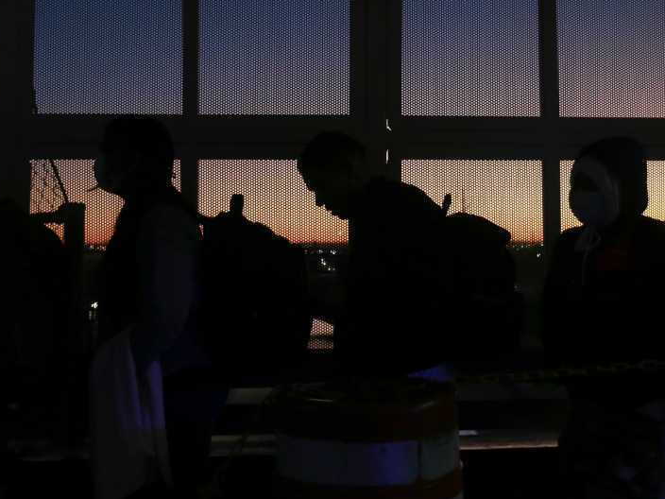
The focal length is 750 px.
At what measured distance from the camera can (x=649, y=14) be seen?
16.0 ft

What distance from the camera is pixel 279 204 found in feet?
15.2

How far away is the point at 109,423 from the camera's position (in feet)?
8.12

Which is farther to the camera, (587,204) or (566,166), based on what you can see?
(566,166)

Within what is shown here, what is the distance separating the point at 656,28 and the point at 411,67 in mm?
1662

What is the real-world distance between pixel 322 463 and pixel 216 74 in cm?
337

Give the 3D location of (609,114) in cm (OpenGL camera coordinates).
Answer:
(180, 88, -485)

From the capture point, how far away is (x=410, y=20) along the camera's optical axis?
4.68 metres

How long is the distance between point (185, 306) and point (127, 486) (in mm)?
620

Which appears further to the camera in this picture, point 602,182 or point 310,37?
point 310,37

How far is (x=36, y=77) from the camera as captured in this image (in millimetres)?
4488

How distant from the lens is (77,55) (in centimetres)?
451

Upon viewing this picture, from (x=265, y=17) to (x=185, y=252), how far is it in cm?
266

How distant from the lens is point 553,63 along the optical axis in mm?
4803

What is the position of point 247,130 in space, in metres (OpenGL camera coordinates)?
(-0.53, 0.74, -4.62)

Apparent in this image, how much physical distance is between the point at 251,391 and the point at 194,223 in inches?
98.0

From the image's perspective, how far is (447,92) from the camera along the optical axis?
475 cm

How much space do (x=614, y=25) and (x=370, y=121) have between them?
5.74ft

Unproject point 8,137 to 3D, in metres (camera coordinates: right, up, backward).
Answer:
(-1.94, 0.67, -4.45)

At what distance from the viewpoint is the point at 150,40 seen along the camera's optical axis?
457cm
